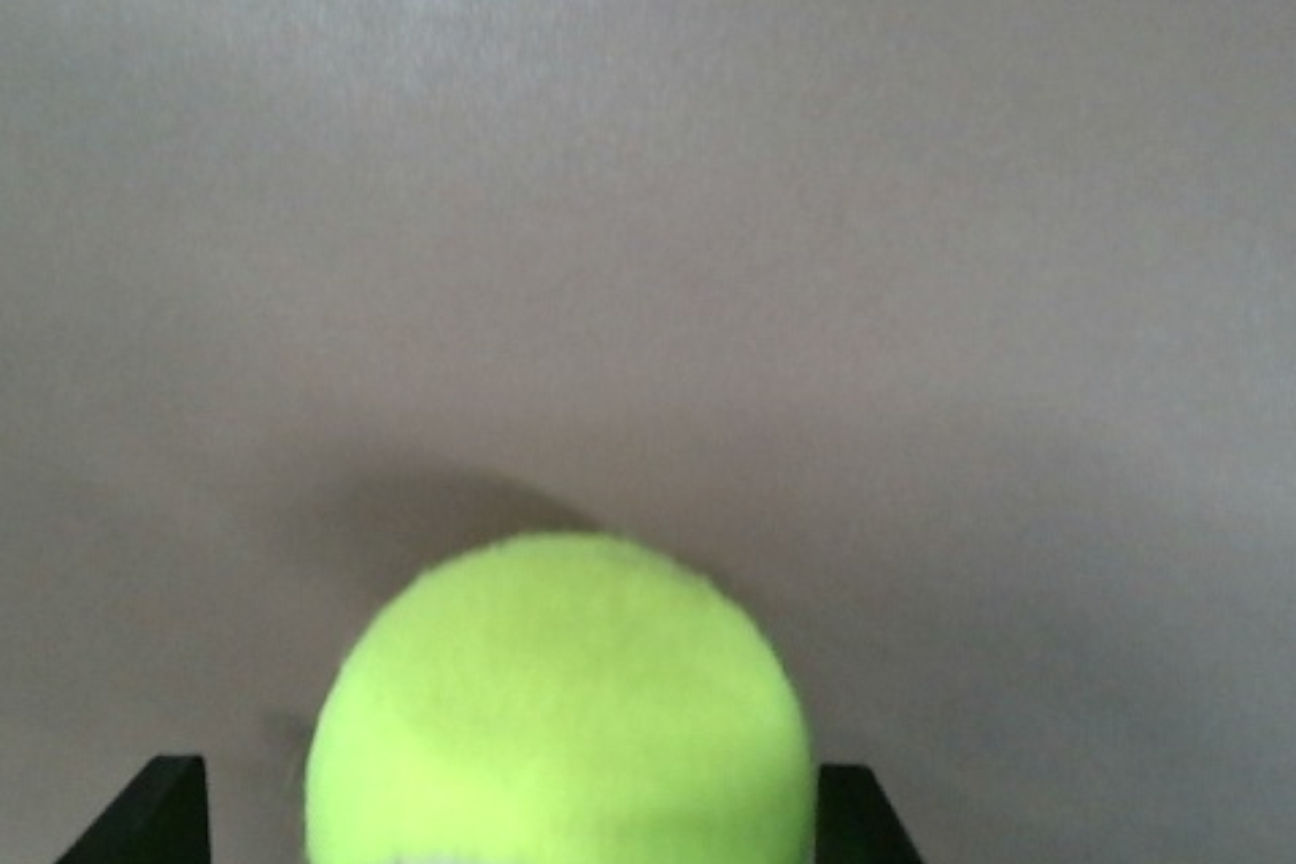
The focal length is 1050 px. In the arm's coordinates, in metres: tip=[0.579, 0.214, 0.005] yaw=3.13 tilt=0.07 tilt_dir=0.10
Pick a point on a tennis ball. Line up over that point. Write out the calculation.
Tennis ball: pixel (560, 787)
Spot straight below the gripper: (521, 786)
Error right in the picture ≈ 0.010 m
Error up in the picture ≈ 0.021 m
Picture right, in the arm's axes = (cos(yaw), sin(yaw)) = (cos(3.13), sin(3.13)) = (-1.000, 0.012)
Picture up, in the arm's axes = (-sin(yaw), cos(yaw)) = (-0.012, -1.000)
Move = error right * picture right + error up * picture up = 0.010 * (-1.000, 0.012) + 0.021 * (-0.012, -1.000) = (-0.010, -0.021) m
Target = tip + move = (0.579, 0.214) + (-0.010, -0.021) = (0.569, 0.193) m
Distance to move = sqrt((-0.010)^2 + (-0.021)^2) = 0.023 m
Lined up already (within 0.02 m)? 0.023 >= 0.02, so no
